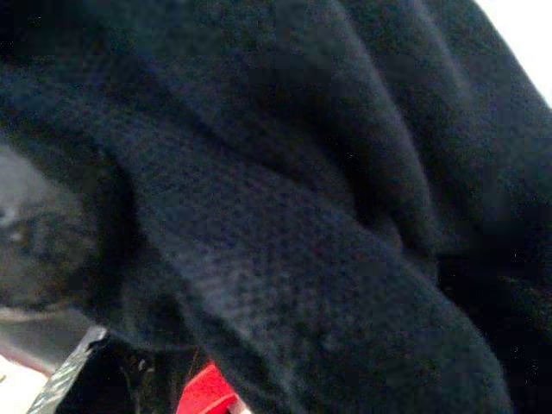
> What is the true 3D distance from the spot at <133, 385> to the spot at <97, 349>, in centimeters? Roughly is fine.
~1 cm
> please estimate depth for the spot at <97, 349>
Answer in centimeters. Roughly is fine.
Roughly 7 cm from the viewpoint.
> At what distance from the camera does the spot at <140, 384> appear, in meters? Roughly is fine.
The camera is 0.07 m from the spot at <140, 384>.
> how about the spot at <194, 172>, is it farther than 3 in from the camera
No.
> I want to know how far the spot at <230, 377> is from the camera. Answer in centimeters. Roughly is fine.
Close to 6 cm.
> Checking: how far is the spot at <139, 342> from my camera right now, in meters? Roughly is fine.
Estimated at 0.06 m.
